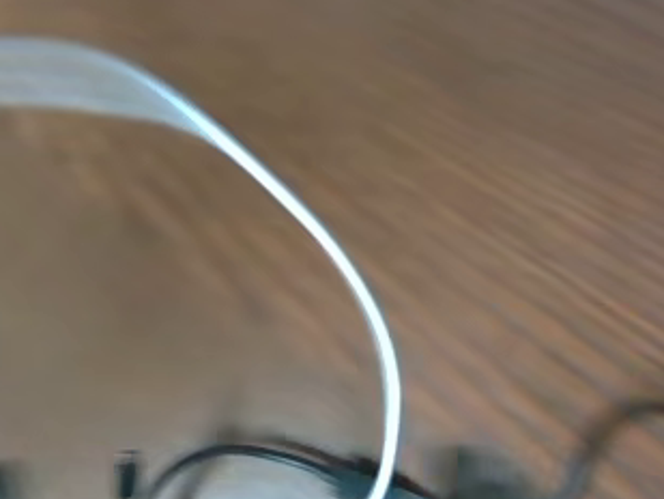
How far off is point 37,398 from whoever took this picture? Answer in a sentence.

From the lens, point 37,398 is about 34.9 centimeters away.

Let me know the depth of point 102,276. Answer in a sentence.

From the viewpoint of this photo, point 102,276 is 35.9 centimeters away.

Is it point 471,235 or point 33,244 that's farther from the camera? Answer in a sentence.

In terms of distance to the camera, between point 471,235 and point 33,244 the larger belongs to point 33,244.

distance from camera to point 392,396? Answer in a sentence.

The estimated depth of point 392,396 from the camera is 29.8 centimeters.

